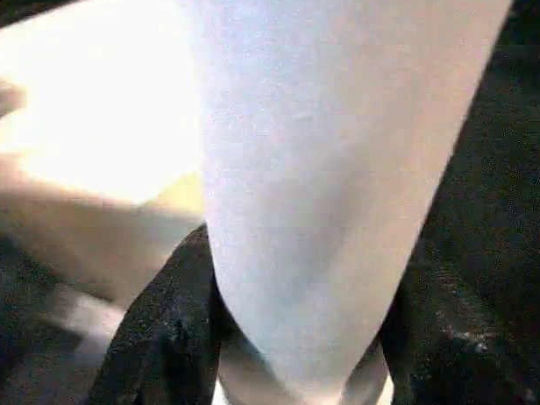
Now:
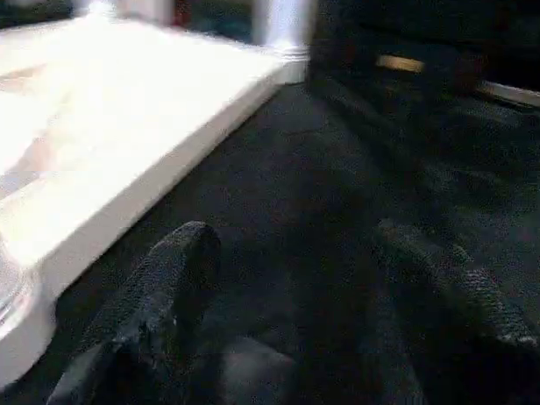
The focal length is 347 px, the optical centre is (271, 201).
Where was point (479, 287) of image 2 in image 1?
on the gripper
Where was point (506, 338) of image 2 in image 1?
on the gripper
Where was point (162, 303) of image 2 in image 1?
on the gripper
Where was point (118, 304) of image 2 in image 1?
on the gripper
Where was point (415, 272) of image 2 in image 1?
on the gripper
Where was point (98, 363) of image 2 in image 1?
on the gripper
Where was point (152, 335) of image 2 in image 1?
on the gripper
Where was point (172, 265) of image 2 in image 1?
on the gripper
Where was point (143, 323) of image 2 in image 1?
on the gripper
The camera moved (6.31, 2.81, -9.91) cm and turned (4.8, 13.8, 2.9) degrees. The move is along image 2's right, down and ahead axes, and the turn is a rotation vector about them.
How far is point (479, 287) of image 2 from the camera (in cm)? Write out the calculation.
Match in image 1: it moves with the camera, so can't triangulate
Estimated depth ≈ 7.3 cm
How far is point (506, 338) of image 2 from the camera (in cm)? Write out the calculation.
Match in image 1: it moves with the camera, so can't triangulate
Estimated depth ≈ 6.2 cm
